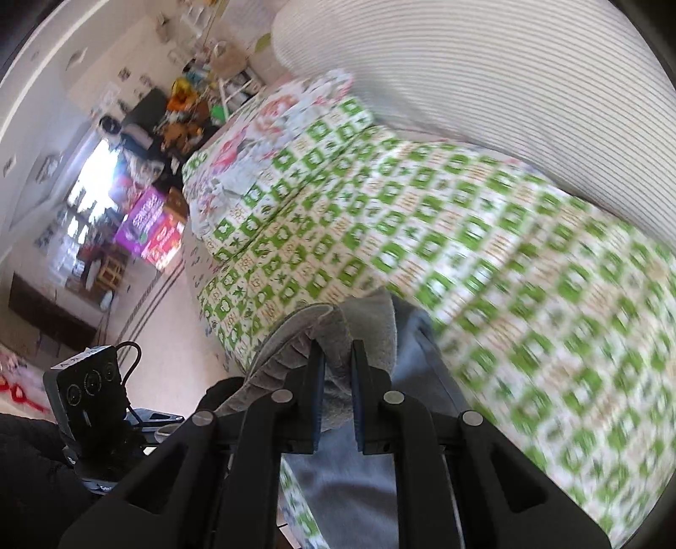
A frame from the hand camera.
i need the depth for the grey pants located at [338, 338]
Round it.
0.12 m.
Estimate the distance between the camera and the green-checked bed located at [486, 253]. Round it.
0.28 m.
Give me the depth of point [235, 159]. Round it.
0.43 m.
Which is nearer in depth, point [357, 395] or point [527, 284]?
Point [357, 395].
How far from the camera would you say point [147, 338] is? Round it.
1.60 m.
